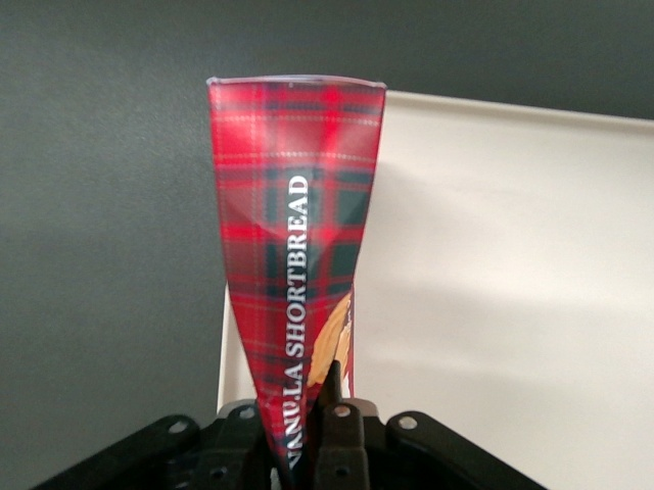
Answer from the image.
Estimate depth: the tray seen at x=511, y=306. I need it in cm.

25.9

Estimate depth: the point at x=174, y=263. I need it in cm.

24.9

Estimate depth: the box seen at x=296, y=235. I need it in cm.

9.0

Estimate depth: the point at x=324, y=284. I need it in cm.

9.6

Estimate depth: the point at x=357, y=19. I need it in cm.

24.5

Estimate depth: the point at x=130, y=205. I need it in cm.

24.5

